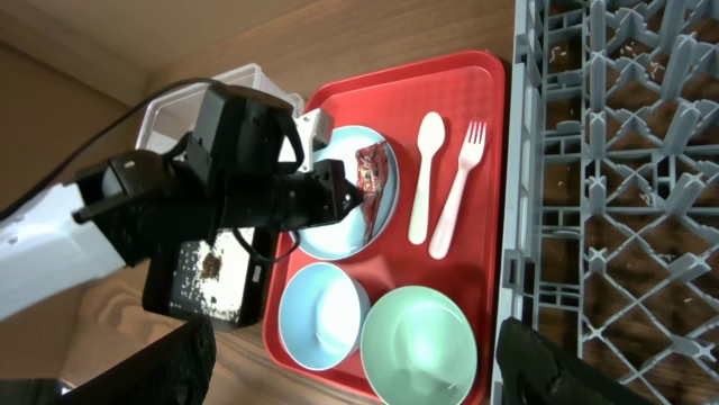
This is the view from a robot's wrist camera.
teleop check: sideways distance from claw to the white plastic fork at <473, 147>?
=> Maybe 12.9 centimeters to the right.
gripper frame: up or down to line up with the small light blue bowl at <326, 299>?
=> To aim directly at the small light blue bowl at <326, 299>, the end effector must shift, in its own frame, down.
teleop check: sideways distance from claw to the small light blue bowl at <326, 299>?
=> Maybe 4.0 centimeters to the left.
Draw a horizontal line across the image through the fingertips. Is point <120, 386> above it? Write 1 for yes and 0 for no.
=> 0.
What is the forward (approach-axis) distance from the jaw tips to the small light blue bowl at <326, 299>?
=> The small light blue bowl at <326, 299> is 30.1 centimeters ahead.
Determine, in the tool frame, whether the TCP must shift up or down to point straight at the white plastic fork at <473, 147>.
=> For pointing at the white plastic fork at <473, 147>, the required vertical shift in the gripper's frame is down.
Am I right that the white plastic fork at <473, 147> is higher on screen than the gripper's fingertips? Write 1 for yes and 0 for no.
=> 1.
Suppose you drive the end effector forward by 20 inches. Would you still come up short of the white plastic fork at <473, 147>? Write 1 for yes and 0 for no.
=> 0
